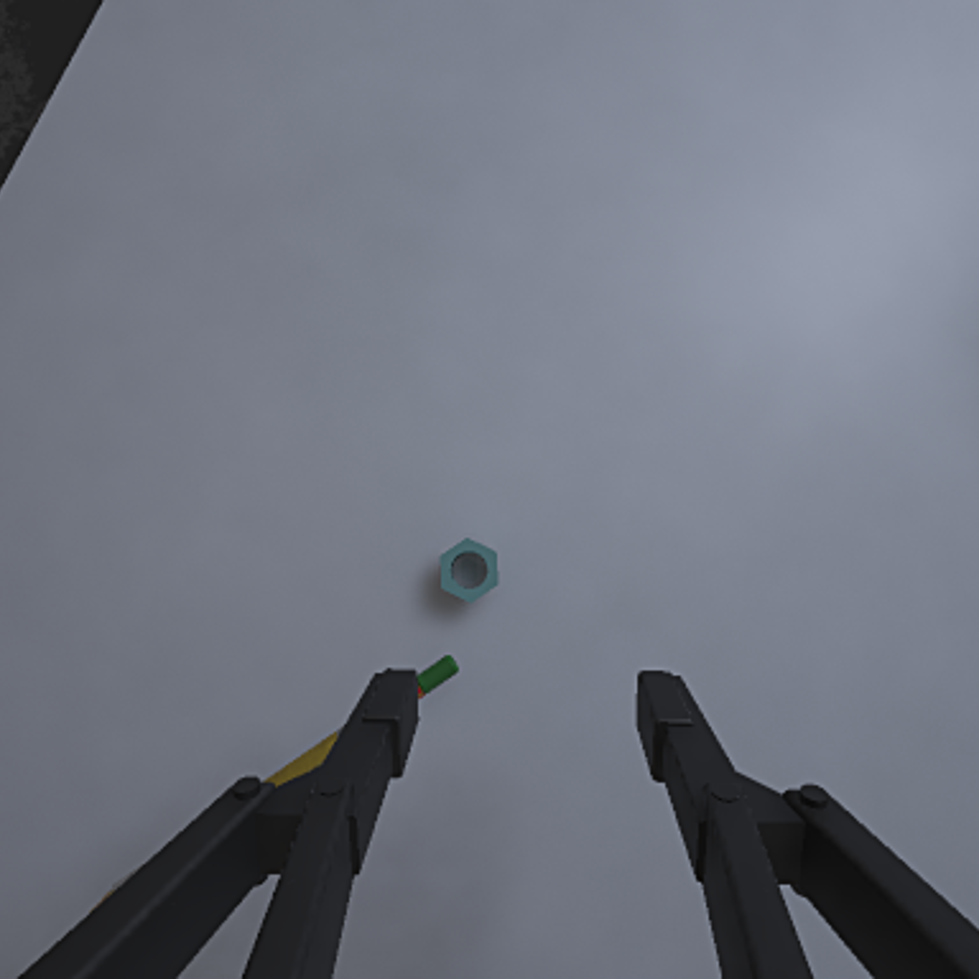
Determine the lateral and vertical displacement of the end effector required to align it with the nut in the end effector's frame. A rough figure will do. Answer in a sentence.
I'd say 3 centimetres to the left and 1 centimetre up.
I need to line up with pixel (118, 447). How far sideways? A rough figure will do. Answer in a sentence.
That's 15 centimetres to the left.
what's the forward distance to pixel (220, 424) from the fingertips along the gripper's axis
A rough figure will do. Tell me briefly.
9 centimetres or so.
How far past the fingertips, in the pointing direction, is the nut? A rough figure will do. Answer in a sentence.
It's 6 centimetres.
